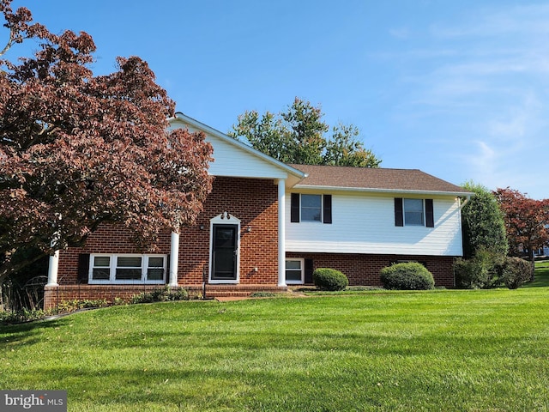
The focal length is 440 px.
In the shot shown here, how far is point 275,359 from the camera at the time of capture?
19.9ft

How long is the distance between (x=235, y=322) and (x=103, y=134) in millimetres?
4522

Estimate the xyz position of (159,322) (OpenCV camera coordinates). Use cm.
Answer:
(-250, 251, 957)

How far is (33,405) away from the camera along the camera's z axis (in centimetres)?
471

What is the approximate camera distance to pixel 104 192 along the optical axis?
648 cm

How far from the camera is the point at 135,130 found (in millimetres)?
7668

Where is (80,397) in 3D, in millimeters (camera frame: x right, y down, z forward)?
(-2145, 2116, 4883)

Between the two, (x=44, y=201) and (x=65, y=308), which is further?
(x=65, y=308)

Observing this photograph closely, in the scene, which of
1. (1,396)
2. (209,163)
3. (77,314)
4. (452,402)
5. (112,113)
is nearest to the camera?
(452,402)

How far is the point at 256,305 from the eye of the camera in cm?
1123

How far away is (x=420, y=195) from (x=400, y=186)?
0.98m

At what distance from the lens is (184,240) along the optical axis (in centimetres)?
1533

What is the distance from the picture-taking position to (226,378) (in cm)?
528

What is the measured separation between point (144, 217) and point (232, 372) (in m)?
2.99

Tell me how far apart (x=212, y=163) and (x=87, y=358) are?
364 inches

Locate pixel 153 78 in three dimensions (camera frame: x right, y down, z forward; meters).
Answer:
(-2.47, -2.61, 9.07)

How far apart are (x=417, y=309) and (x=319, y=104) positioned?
3325 cm

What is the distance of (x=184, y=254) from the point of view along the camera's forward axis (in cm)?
1521

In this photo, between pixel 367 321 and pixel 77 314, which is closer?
pixel 367 321

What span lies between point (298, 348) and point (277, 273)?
29.1 feet

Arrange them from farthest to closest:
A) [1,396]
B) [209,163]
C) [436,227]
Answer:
[436,227], [209,163], [1,396]

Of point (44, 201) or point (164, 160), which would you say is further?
point (164, 160)

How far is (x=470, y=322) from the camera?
8.03m
